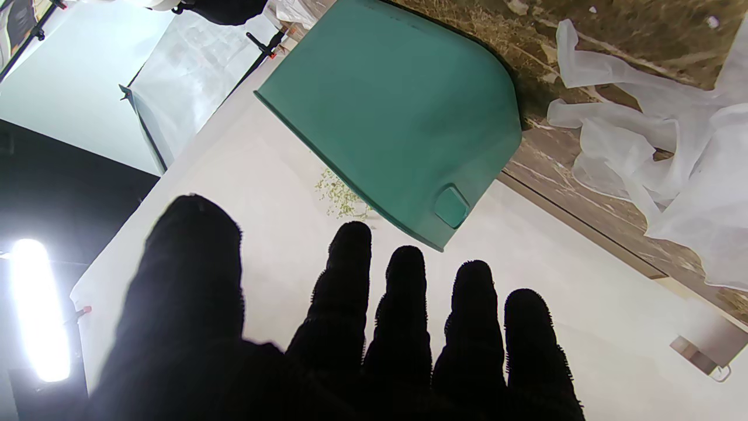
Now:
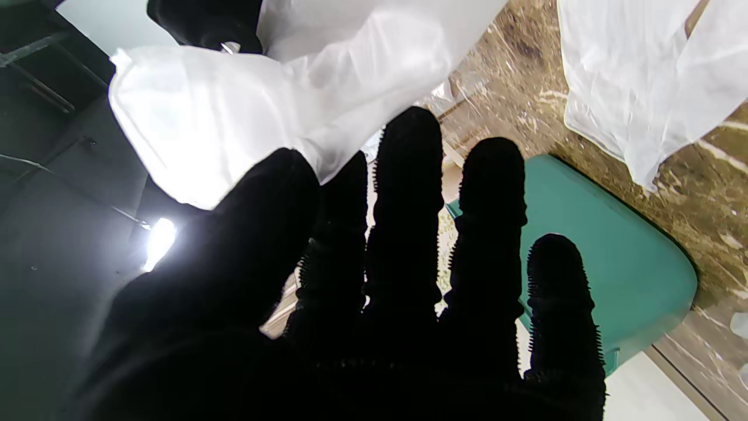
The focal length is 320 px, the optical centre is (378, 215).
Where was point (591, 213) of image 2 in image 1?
[395, 40]
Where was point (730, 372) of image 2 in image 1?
[571, 176]
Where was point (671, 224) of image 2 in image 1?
[471, 21]
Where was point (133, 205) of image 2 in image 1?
out of view
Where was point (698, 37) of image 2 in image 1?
out of view
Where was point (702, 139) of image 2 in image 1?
out of view
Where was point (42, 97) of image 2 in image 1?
out of view
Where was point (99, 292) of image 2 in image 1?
out of view
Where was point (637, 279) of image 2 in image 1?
[449, 98]
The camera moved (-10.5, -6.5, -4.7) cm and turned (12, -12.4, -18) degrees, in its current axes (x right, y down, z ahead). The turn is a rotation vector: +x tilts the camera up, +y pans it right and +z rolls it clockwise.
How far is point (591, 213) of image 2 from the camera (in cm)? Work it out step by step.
Same point in image 1: (395, 40)
Lens distortion: small
Without the rotation = (395, 40) rotated by (-12, 12.4, 18) degrees = (503, 136)
Shift in x = 503 - 591 = -88 px
Pixels from centre = 503 - 378 = 125 px
Depth = (focal length × move right - pixels from centre × move ahead) / shift = (320 × (-10.5) - 125 × (-4.7)) / (-88) = (-3360 - (-587.5)) / (-88) = -2772.5 / (-88) = 31.5 cm
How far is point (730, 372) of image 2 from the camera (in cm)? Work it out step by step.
Same point in image 1: (571, 176)
Lens distortion: too large to triangulate
Depth ≈ 32.0 cm
